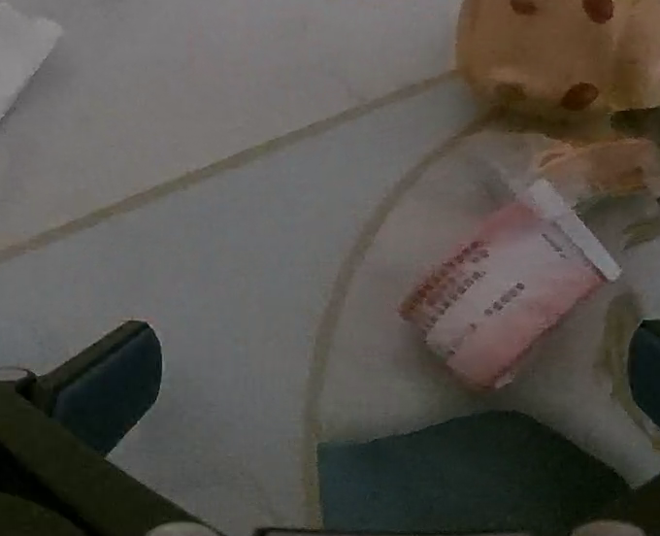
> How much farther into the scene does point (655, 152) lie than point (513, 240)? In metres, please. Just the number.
0.031
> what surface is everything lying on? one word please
floor
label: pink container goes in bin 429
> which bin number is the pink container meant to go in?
it should go in bin 429.
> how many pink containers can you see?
there's one pink container.
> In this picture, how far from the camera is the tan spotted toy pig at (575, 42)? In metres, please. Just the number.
0.182
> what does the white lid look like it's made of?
probably plastic
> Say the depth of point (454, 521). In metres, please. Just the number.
0.155
